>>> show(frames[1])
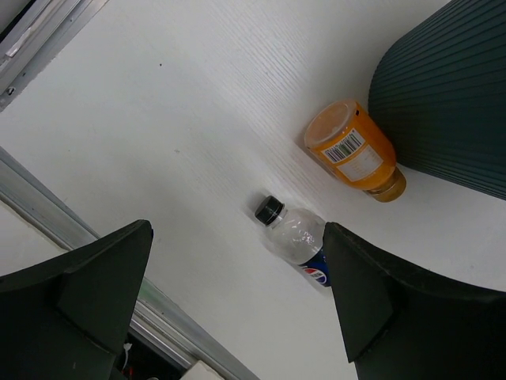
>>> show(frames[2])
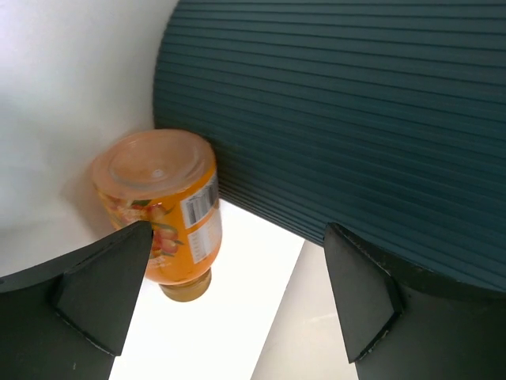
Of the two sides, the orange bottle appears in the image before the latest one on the right.
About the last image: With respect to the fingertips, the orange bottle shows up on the left side of the frame.
